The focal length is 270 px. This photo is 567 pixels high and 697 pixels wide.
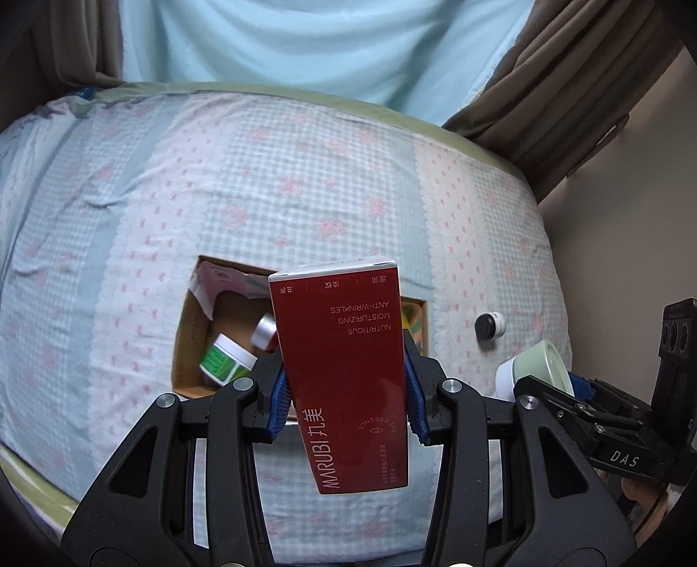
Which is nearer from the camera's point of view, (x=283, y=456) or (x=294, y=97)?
(x=283, y=456)

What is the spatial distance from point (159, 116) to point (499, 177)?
0.93 metres

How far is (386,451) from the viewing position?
0.08 metres

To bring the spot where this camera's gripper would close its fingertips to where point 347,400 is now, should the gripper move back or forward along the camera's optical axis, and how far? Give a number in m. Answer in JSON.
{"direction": "back", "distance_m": 0.049}

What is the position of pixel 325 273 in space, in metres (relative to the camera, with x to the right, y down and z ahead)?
(-0.007, 0.002, 0.079)

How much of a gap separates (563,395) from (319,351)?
15.3cm

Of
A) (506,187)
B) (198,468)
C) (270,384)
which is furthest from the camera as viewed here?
(506,187)

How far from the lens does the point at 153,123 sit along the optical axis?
16.96 inches

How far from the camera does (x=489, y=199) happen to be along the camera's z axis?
0.63 m

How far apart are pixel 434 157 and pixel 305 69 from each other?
0.53m

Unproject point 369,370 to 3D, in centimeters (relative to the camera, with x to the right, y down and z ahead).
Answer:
(0.6, 3.3, 8.1)

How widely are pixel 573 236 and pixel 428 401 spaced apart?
1.02m

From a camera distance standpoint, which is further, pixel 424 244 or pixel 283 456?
pixel 424 244

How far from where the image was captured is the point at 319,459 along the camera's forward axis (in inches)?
3.31

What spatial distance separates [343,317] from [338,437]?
1.84 inches

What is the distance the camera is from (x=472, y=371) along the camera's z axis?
0.45 m

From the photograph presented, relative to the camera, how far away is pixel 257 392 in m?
0.07

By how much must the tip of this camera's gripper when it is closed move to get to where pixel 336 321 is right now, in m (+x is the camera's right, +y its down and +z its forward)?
(-0.004, -0.018, -0.051)

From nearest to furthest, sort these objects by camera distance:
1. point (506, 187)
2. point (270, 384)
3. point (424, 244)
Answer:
point (270, 384), point (424, 244), point (506, 187)

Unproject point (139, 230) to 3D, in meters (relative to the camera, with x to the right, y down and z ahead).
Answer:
(-0.366, -0.064, 0.357)

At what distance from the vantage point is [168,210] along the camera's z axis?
15.21 inches

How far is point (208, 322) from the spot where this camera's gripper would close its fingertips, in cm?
29.3

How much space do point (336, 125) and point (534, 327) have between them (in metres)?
0.67

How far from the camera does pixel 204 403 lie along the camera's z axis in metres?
0.07

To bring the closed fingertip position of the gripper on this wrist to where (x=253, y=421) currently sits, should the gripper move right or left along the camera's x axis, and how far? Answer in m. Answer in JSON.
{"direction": "left", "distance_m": 0.027}

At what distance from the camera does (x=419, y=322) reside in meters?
0.36

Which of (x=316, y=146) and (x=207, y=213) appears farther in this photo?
(x=316, y=146)
